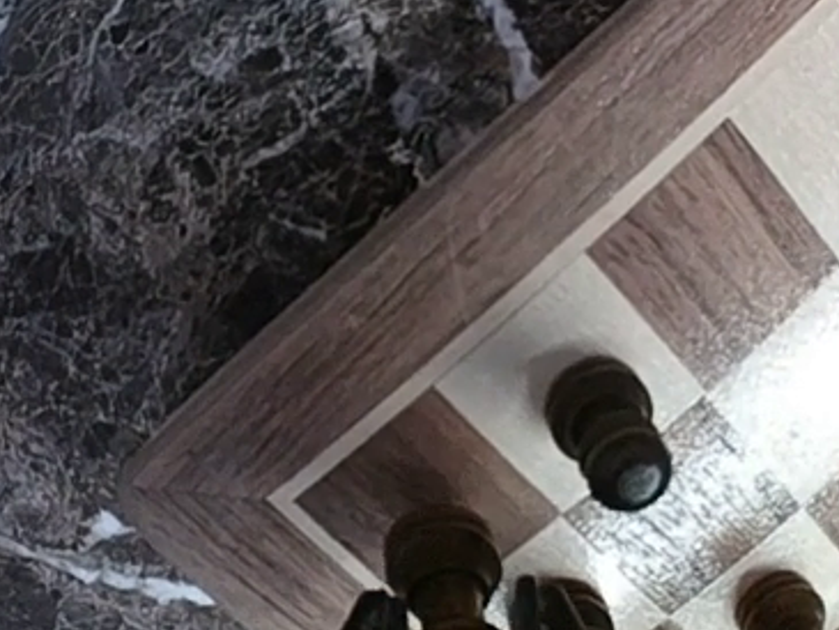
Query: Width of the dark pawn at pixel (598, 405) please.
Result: Best guess: 12 mm.
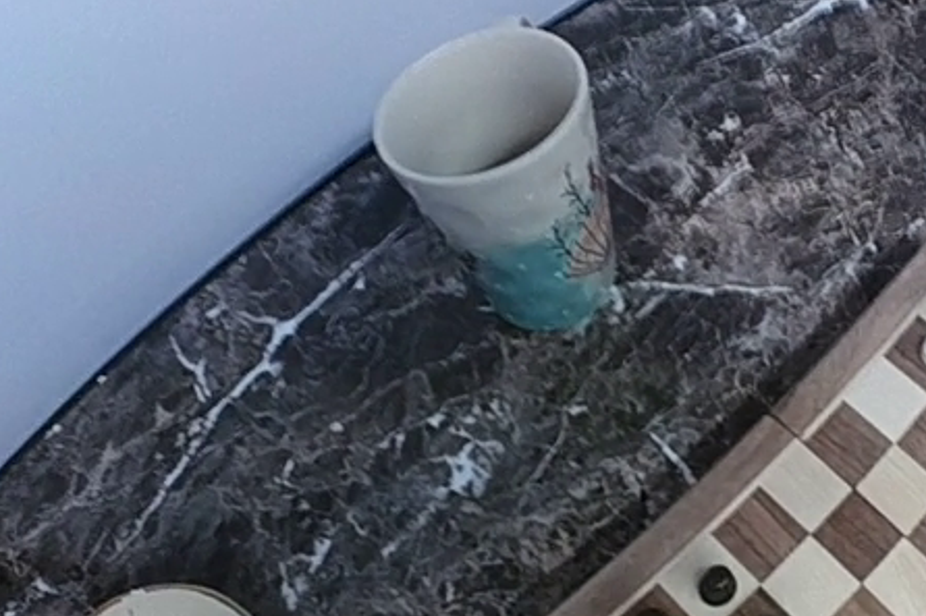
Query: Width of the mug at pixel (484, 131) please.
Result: Best guess: 77 mm.
